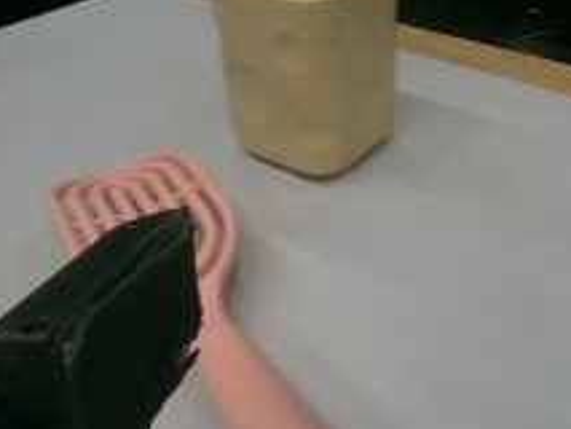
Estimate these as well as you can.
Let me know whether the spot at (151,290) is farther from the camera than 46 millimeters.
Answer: Yep
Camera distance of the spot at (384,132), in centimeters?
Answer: Looks like 36.4 centimeters.
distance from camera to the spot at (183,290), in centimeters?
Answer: 8.9 centimeters or so.
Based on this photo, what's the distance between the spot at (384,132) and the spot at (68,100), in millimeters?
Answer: It comes to 247 millimeters.
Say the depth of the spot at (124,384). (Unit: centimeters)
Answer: Estimated at 7.6 centimeters.
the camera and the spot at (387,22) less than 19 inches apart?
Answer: Yep
